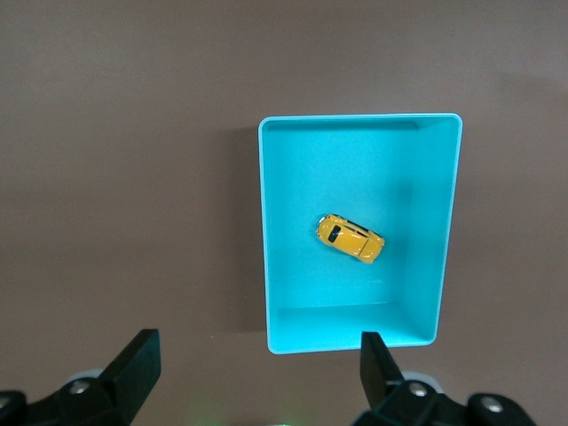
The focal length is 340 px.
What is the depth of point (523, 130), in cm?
51.3
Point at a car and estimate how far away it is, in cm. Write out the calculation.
Location: (351, 238)
Endpoints: (318, 223), (380, 252)
Size in the image = √((380 - 318)² + (252 - 223)²) = 68 px
True size ≈ 10.7 cm
Distance = focal length · true size / size in the image = 340 · 10.7 / 68 = 53.5 cm
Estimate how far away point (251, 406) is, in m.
0.624
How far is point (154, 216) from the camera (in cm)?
51.5
